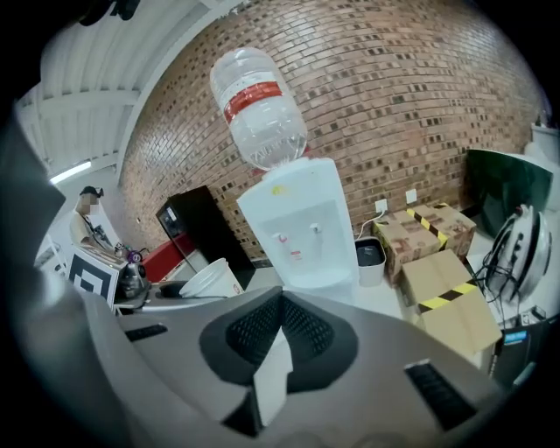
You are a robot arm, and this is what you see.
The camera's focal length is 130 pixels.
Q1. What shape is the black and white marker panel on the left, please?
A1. Square

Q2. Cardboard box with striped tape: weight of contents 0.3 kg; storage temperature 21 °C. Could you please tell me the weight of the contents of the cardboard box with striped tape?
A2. 0.3 kg

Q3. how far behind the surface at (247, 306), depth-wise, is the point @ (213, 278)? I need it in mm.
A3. 62 mm

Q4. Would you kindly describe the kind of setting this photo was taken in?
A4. An indoor room, like a workshop or lab

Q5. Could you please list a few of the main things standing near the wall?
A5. Water dispenser, cardboard boxes, small bin

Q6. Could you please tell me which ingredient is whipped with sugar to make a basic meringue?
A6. Egg whites

